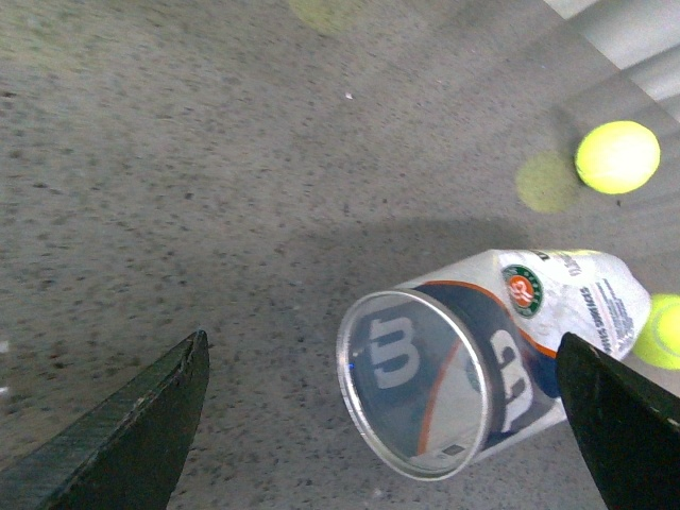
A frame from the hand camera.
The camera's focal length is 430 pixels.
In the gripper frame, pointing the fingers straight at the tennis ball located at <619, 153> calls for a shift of 245 mm to the right and 36 mm down.
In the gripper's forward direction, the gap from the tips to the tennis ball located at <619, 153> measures 300 mm.
